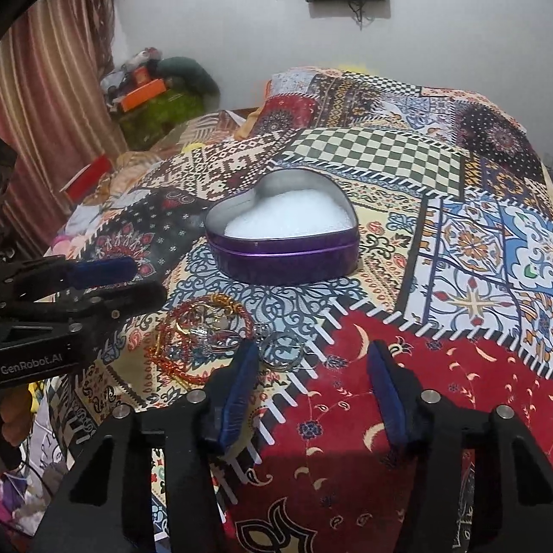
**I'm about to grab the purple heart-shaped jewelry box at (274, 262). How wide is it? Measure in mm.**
93

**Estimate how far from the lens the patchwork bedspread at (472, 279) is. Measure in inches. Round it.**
7

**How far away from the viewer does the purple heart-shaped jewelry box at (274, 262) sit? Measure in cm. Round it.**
15

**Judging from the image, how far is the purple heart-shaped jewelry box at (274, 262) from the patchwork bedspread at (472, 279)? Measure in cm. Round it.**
14

